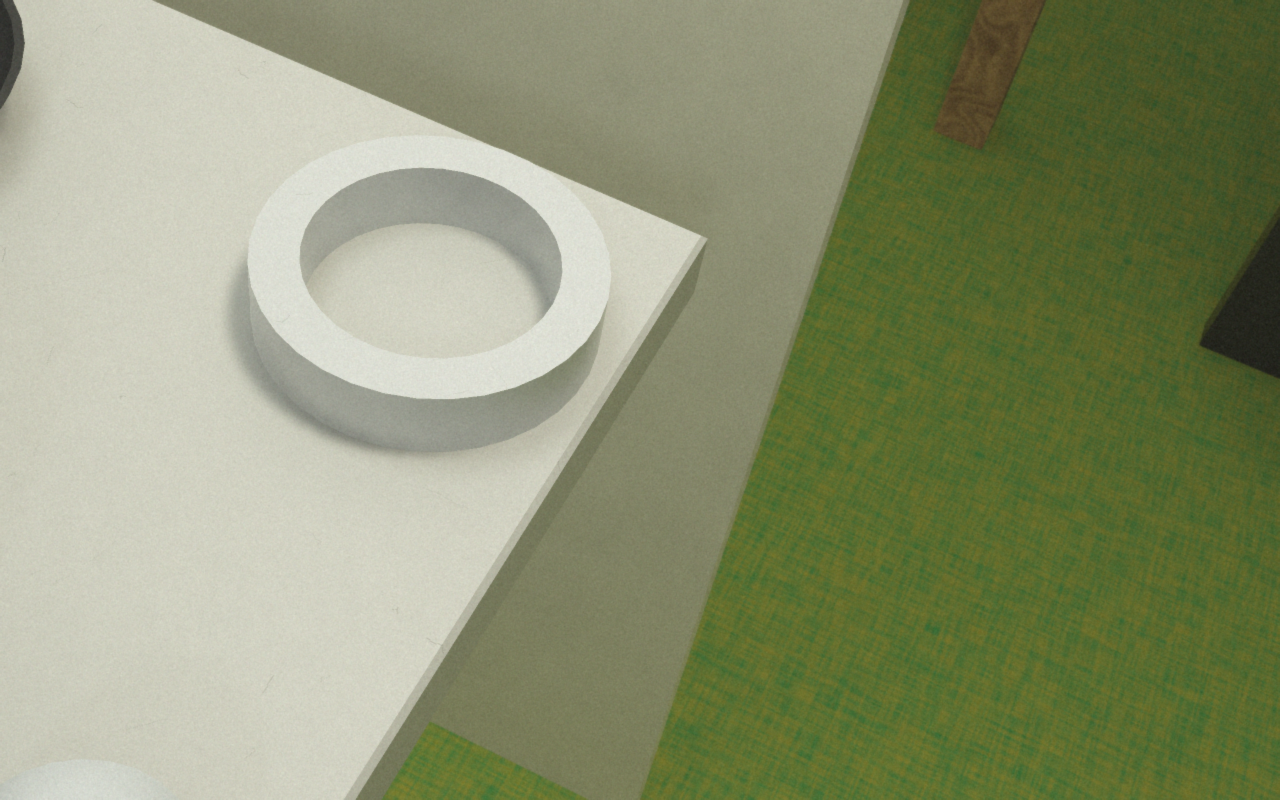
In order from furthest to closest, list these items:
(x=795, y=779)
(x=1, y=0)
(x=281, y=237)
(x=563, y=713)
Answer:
(x=795, y=779), (x=563, y=713), (x=1, y=0), (x=281, y=237)

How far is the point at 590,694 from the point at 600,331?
745mm

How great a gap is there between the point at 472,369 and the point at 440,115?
41.8 cm

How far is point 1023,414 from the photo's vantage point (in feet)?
5.36

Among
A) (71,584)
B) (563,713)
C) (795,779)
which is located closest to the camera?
(71,584)

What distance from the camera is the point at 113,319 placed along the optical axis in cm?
47.3

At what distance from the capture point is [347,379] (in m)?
0.44

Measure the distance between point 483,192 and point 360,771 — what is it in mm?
188

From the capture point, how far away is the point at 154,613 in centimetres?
41.6

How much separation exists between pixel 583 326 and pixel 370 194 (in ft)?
0.28

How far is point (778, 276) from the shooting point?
2.686 ft

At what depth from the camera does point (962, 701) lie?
4.635 ft

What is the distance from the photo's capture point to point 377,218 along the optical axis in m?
0.51

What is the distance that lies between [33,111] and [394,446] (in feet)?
0.57

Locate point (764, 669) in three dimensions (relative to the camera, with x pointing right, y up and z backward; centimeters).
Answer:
(10.7, -23.2, -140.4)

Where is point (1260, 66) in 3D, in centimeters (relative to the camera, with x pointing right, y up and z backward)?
(78.6, 42.3, -206.3)

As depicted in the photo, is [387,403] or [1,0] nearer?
[387,403]

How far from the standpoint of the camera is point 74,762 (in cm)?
34.0

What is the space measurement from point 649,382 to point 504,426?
0.46 metres

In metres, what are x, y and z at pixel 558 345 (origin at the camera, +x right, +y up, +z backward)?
(-0.023, 0.015, -0.460)

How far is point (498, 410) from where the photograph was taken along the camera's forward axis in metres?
0.45

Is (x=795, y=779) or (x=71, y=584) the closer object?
(x=71, y=584)
